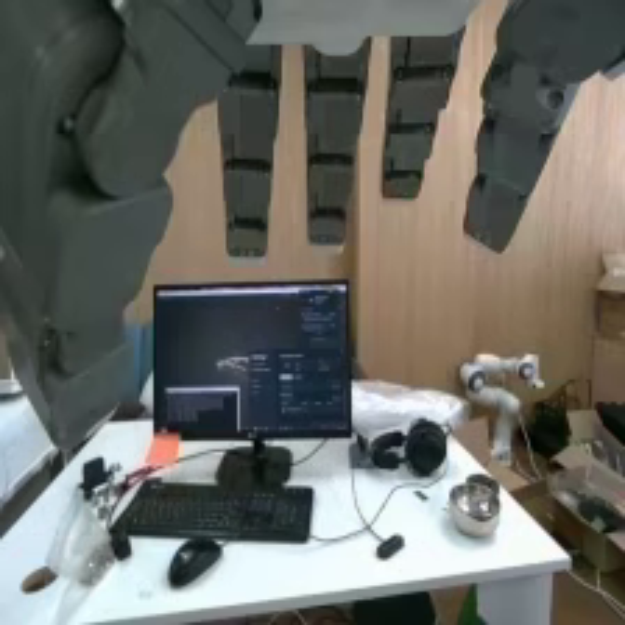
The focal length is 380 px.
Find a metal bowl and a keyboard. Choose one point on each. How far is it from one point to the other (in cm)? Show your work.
Metal bowl: at (472, 509), depth ≈ 84.2 cm
Keyboard: at (160, 509), depth ≈ 89.7 cm
Difference in the image plane ≈ 71.5 cm
Depth difference = 89.7 - 84.2 = 5.5 cm
Straight-line distance = √(difference in the image plane² + depth difference²) = √(71.5² + 5.5²) = 71.7 cm
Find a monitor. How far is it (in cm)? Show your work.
Location: (232, 361)
Opposite edges: (154, 361), (350, 361)
Size in the image = 350 - 154 = 196 px
Physical size ≈ 53.4 cm
Distance = focal length · physical size / size in the image = 380 · 53.4 / 196 = 103.5 cm
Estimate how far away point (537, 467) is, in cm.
270.9
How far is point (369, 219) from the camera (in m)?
2.583
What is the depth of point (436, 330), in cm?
271.9
